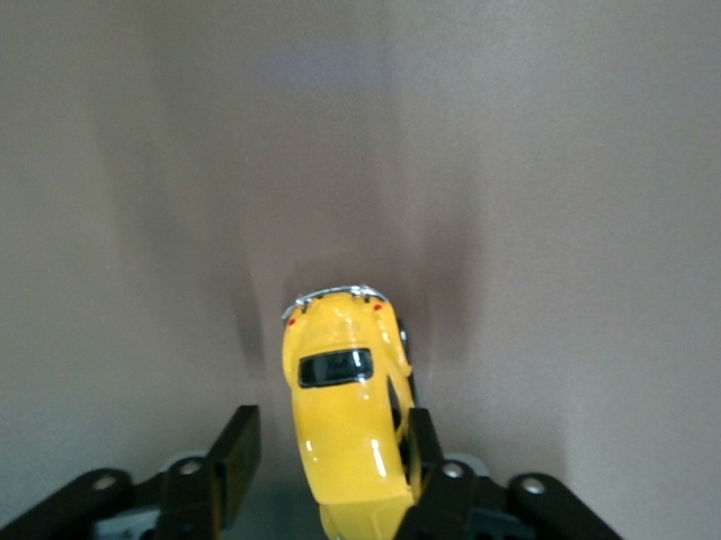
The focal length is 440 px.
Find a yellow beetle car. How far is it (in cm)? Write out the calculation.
Position in the image: (346, 368)
Endpoints: (295, 424), (414, 403)
Size in the image = √((414 - 295)² + (424 - 403)²) = 121 px
Real size ≈ 4.2 cm
Depth = focal length · real size / size in the image = 440 · 4.2 / 121 = 15.3 cm
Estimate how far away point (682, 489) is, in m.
0.169
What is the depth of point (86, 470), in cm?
19.9
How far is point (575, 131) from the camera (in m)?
0.149
